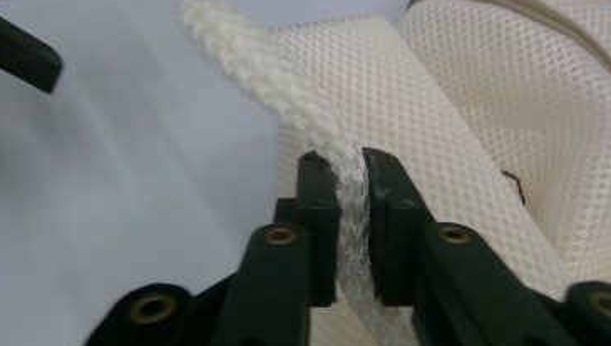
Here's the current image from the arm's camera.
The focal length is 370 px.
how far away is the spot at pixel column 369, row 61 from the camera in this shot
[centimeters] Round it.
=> 13cm.
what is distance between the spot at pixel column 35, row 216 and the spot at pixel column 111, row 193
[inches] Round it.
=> 2in.
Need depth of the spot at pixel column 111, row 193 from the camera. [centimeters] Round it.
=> 23cm.
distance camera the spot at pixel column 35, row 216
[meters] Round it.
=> 0.23m.
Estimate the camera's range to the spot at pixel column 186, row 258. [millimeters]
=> 205mm.
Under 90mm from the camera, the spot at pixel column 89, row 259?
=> No.
